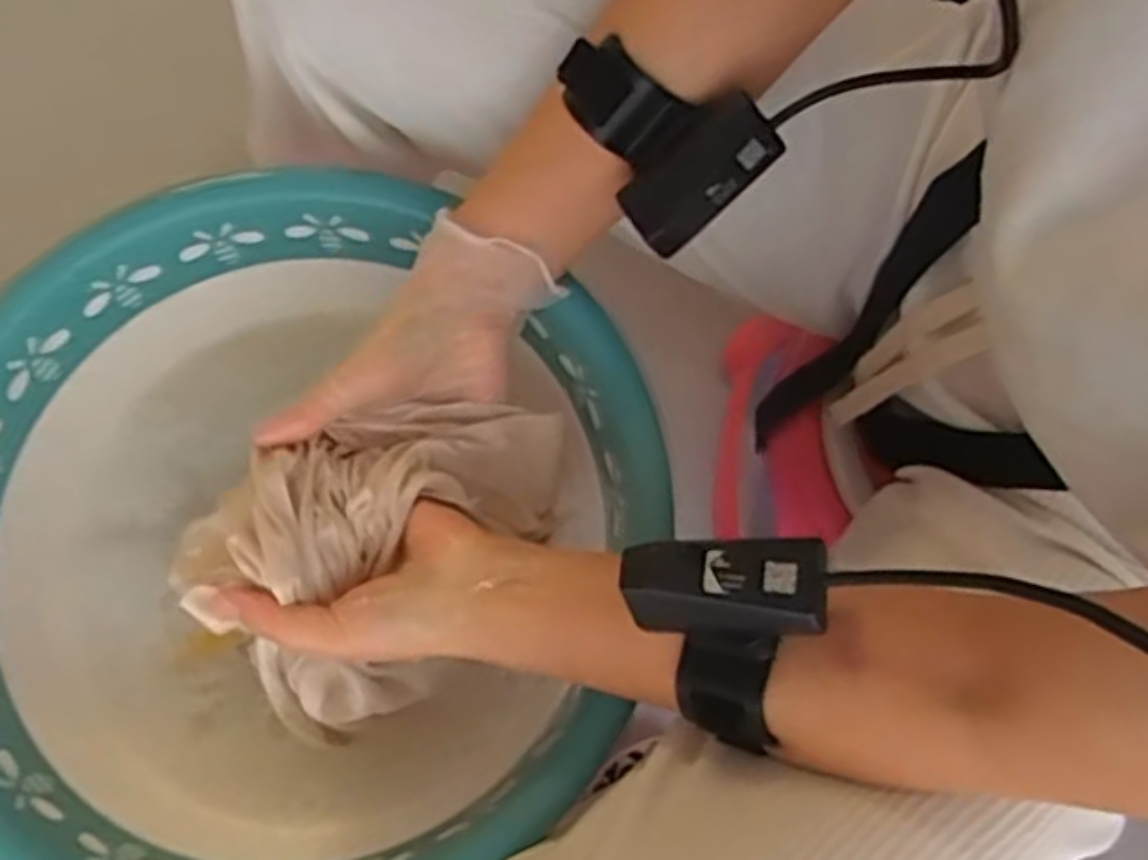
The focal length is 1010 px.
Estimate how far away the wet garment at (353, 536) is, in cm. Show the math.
Edge pixels: (559, 415), (278, 719)
True span ≈ 19.4 cm
Apparent span = sqrt((559 - 278)^2 + (719 - 415)^2) = 414 px
Depth = focal length * true span / apparent span = 1010 * 19.4 / 414 = 47.3 cm
